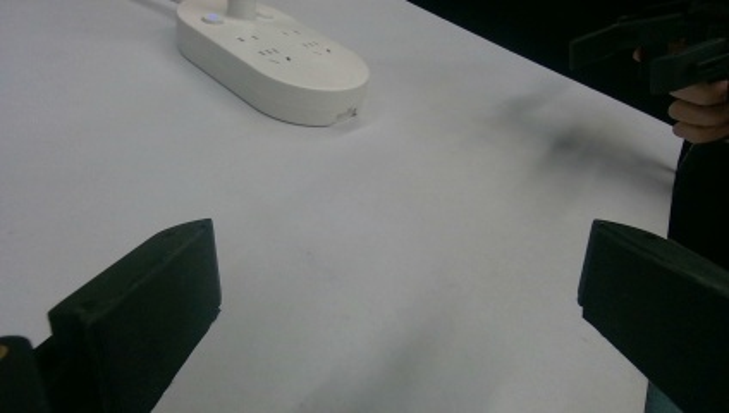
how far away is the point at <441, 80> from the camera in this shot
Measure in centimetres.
40.5 cm
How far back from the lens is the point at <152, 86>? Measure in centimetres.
26.3 cm
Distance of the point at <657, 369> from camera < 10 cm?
Yes
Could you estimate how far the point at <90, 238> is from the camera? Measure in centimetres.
16.8 cm
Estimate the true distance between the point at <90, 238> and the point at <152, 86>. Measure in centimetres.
14.0 cm
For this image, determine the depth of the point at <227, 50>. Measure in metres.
0.266 m
